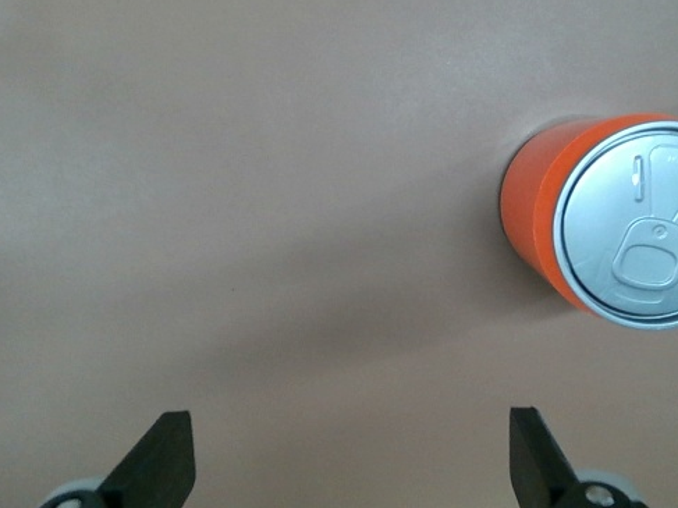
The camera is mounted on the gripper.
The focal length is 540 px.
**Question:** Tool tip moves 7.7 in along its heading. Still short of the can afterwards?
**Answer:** yes

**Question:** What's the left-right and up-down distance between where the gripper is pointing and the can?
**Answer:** right: 8.4 in, up: 1.4 in

